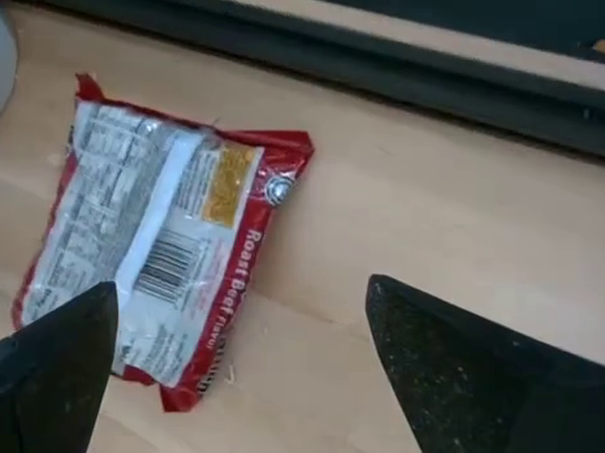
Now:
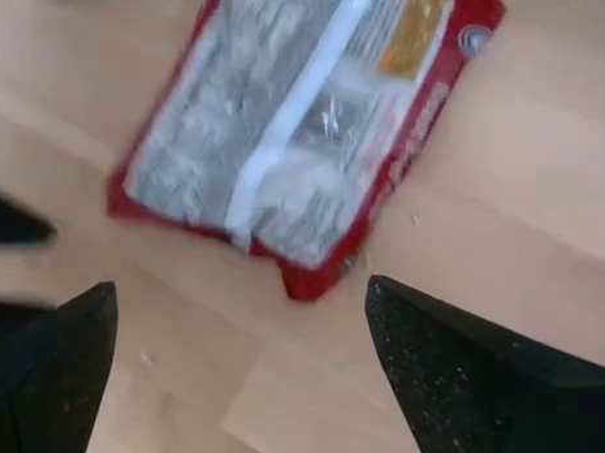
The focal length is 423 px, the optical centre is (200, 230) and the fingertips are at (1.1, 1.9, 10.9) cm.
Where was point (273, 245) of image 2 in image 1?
[141, 371]
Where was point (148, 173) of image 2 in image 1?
[36, 308]
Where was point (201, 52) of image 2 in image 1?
[66, 206]
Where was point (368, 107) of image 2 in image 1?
[197, 253]
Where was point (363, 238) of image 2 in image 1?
[212, 362]
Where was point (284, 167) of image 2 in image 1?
[133, 308]
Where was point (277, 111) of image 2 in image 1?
[124, 260]
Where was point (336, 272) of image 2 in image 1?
[197, 391]
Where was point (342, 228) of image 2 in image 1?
[188, 357]
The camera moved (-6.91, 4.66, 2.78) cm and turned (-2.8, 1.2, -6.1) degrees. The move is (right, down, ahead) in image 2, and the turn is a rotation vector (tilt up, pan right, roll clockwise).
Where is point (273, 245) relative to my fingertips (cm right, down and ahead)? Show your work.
Same point in image 1: (141, 371)
Lens distortion: small
With the camera's turn undone = (141, 371) rotated by (2.8, -1.2, 6.1) degrees = (119, 341)
Disparity in x = 119 − 273 = -154 px
Pixels from centre = 119 − 200 = -81 px
Depth = (focal length × move right − pixels from centre × move ahead) / disparity = (423 × (-6.91) − (-81) × 2.78) / (-154) = (-2922.93 − (-225.18)) / (-154) = -2697.75 / (-154) = 17.5 cm
Right of the camera = (x − centre x) × depth / focal length = (273 − 200) × 17.5 / 423 = 3.0 cm
Down from the camera = (y − centre y) × depth / focal length = (245 − 230) × 17.5 / 423 = 0.6 cm
From the fingertips = (right, down, depth) − fingertips = (3.0, 0.6, 17.5) − (1.1, 1.9, 10.9) = (1.9, -1.3, 6.6) cm
If I closed now, would that point be between the fingertips? no
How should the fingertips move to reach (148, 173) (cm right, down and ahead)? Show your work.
Same point in image 1: (36, 308)
Lens distortion: small
With the camera's turn undone = (36, 308) rotated by (2.8, -1.2, 6.1) degrees = (21, 269)
Disparity in x = 21 − 148 = -127 px
Pixels from centre = 21 − 200 = -179 px
Depth = (focal length × move right − pixels from centre × move ahead) / disparity = (423 × (-6.91) − (-179) × 2.78) / (-127) = (-2922.93 − (-497.62)) / (-127) = -2425.31 / (-127) = 19.1 cm
Right of the camera = (x − centre x) × depth / focal length = (148 − 200) × 19.1 / 423 = -2.3 cm
Down from the camera = (y − centre y) × depth / focal length = (173 − 230) × 19.1 / 423 = -2.6 cm
From the fingertips = (right, down, depth) − fingertips = (-2.3, -2.6, 19.1) − (1.1, 1.9, 10.9) = (-3.4, -4.5, 8.2) cm
If I closed now, would that point be between the fingertips? no
